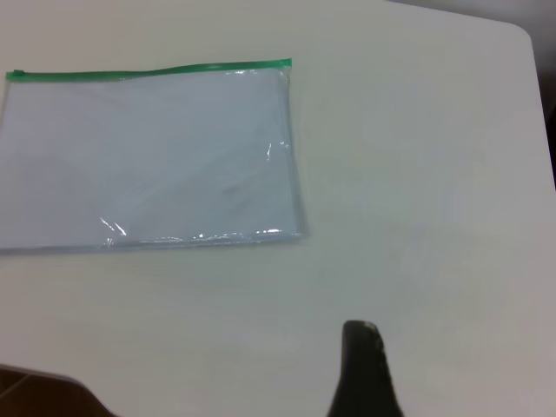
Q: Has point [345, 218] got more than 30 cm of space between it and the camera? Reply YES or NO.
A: YES
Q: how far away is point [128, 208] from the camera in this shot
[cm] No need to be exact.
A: 52 cm
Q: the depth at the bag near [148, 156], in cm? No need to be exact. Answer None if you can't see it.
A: 56 cm
